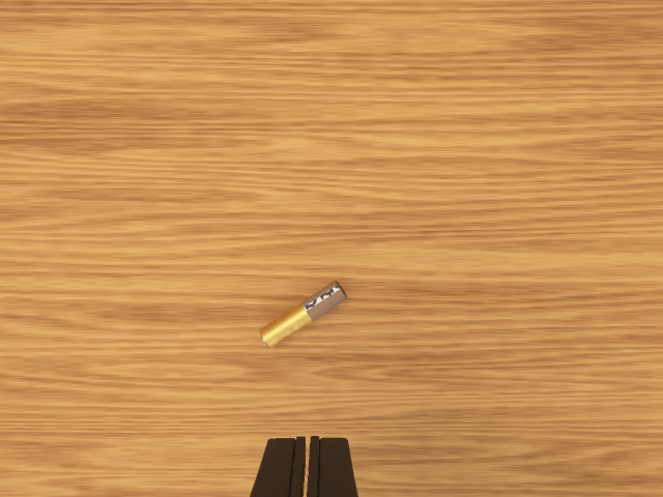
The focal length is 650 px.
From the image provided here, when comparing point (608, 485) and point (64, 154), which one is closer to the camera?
point (64, 154)

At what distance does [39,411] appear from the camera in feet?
1.05

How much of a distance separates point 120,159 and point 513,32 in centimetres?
19.2

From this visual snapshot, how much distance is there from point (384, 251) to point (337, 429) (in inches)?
3.64

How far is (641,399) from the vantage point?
0.32 meters

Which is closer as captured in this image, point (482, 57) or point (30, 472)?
point (482, 57)

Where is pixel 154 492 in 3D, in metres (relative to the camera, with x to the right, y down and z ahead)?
(-0.089, 0.123, 0.326)

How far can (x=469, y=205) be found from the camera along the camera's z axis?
308mm

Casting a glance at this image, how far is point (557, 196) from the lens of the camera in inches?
12.11

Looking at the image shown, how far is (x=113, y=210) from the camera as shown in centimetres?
30.8

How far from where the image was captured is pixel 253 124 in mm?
303

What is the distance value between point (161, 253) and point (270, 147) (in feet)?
0.24

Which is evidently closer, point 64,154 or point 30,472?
point 64,154

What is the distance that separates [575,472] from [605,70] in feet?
0.65

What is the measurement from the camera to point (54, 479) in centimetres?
32.5

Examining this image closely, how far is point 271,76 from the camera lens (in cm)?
30.0

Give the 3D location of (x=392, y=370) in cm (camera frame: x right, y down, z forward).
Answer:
(3.0, 6.0, 31.8)
